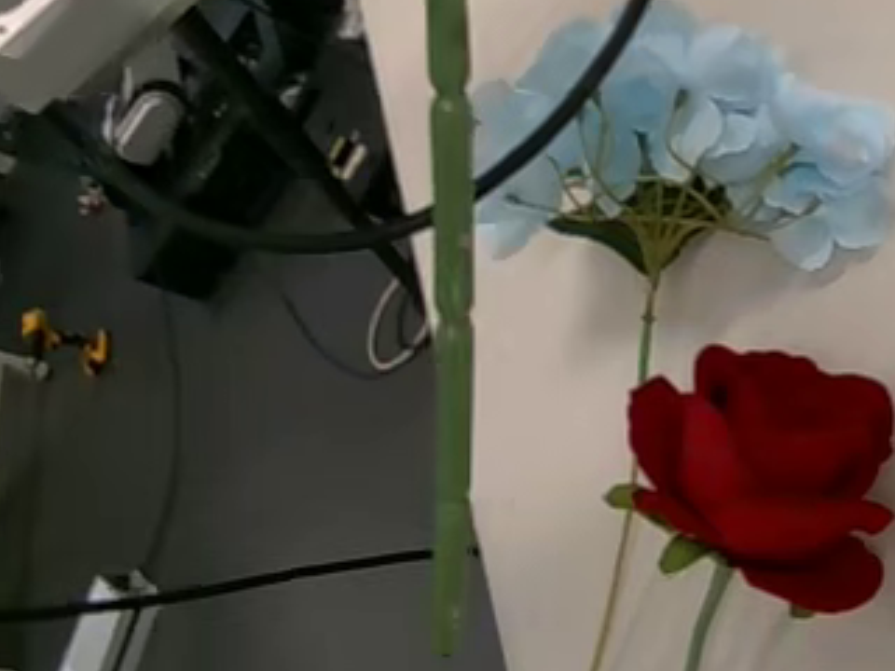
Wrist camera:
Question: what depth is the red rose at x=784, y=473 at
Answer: 329 mm

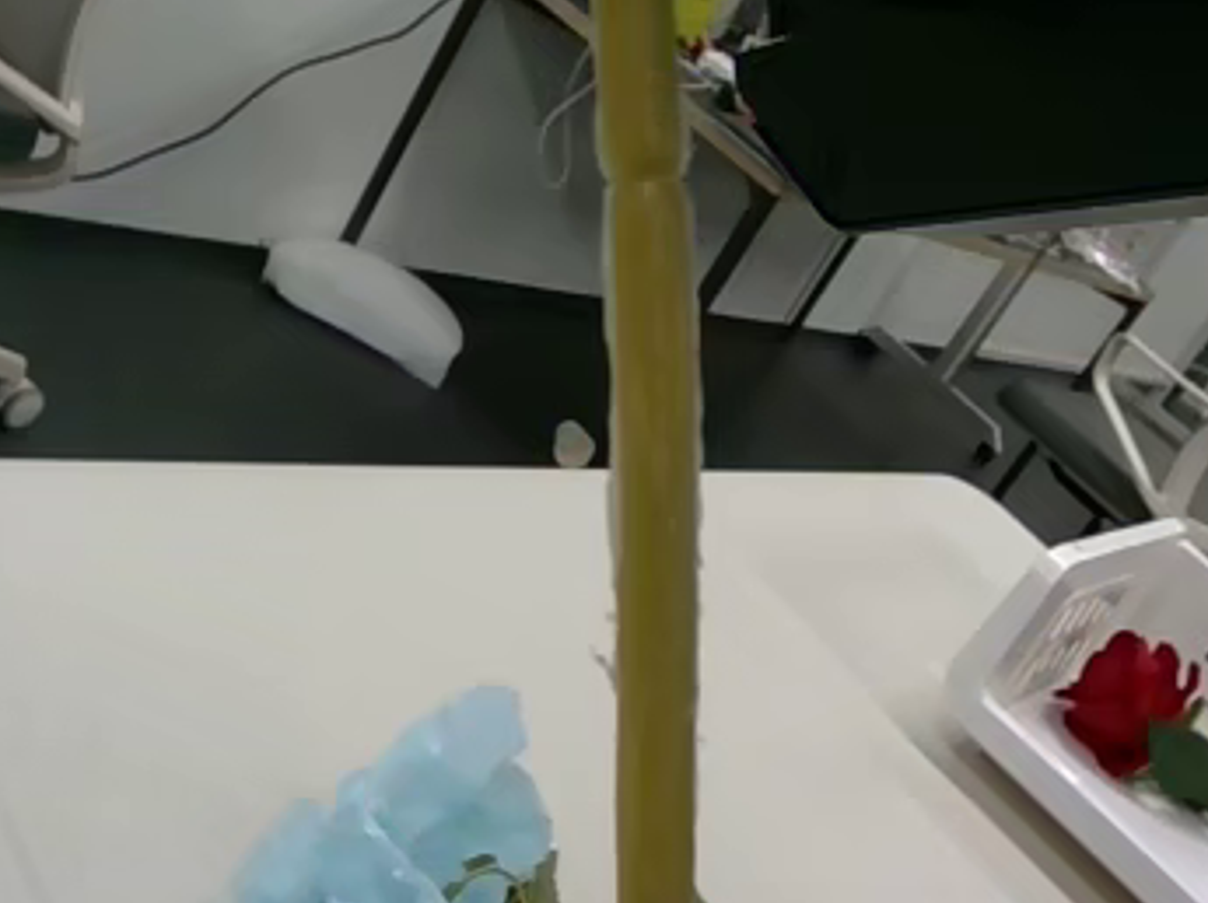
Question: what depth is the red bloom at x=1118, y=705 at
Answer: 803 mm

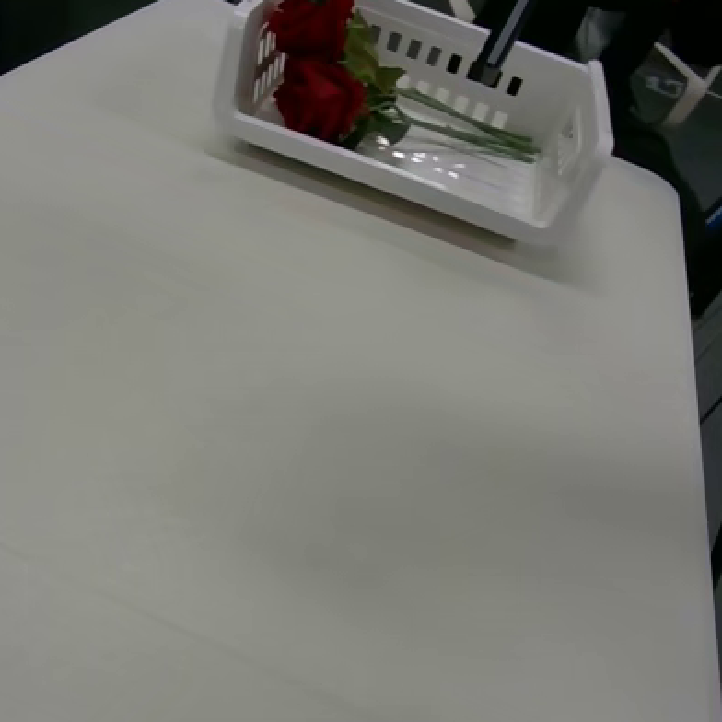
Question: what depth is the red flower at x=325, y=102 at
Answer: 692 mm

